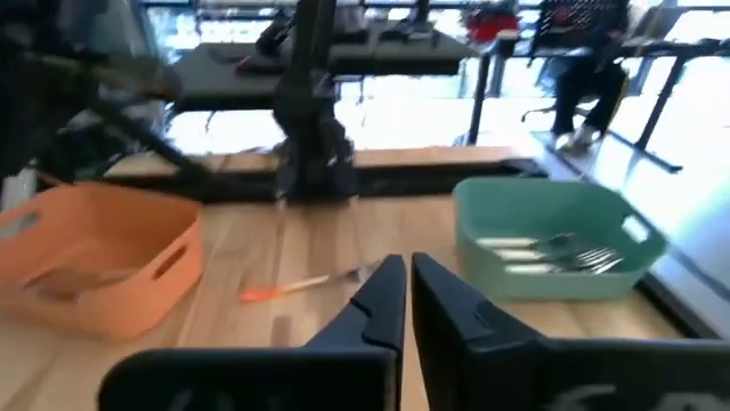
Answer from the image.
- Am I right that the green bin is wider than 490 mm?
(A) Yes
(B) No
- B
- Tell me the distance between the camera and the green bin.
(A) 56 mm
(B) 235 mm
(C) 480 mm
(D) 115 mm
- C
